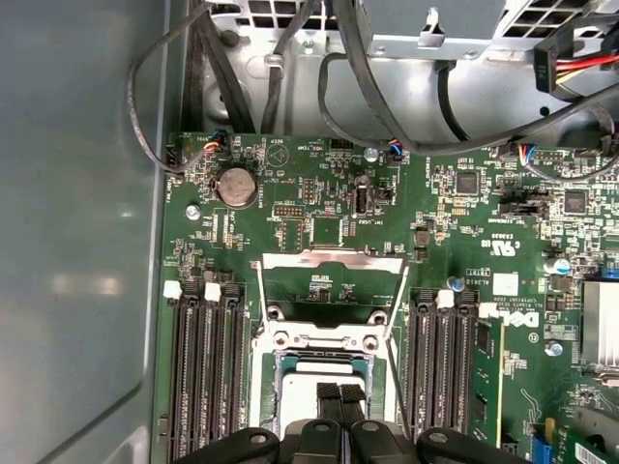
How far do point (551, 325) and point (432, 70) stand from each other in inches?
6.11

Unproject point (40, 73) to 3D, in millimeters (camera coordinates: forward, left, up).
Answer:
(116, 82, 50)

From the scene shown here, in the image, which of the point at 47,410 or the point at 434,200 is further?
the point at 434,200

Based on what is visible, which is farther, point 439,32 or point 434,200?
point 434,200

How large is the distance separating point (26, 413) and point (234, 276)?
0.105 meters

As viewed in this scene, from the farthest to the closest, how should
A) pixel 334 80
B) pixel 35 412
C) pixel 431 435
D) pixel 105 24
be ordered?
1. pixel 334 80
2. pixel 105 24
3. pixel 35 412
4. pixel 431 435

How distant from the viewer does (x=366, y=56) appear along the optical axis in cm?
13.8

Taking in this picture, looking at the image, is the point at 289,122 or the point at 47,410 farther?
the point at 289,122

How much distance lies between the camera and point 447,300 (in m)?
0.184

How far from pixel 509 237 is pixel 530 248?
1.3cm

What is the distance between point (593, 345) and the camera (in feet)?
0.624

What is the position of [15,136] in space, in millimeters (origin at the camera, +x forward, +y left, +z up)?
(107, 83, 29)

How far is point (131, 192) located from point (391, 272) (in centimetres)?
13.5

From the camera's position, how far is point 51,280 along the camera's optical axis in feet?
0.411

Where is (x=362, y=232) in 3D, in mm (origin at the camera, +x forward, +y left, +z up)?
(204, -28, 3)

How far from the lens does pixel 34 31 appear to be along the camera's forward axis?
11.3 centimetres

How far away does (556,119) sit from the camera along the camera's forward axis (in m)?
0.187

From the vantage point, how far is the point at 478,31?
0.406 feet

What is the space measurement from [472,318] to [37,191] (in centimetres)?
19.2

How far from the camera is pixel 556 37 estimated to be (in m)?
0.164

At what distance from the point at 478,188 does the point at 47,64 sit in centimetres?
19.4

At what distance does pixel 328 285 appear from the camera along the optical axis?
20.4cm

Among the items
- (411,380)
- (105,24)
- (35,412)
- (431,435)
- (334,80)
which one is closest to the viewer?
(431,435)
